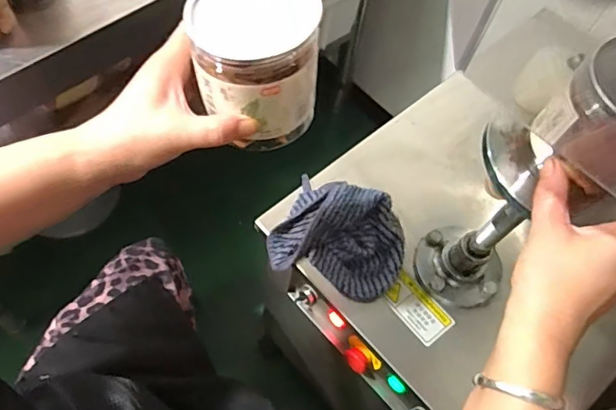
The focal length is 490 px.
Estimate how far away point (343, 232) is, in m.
0.59
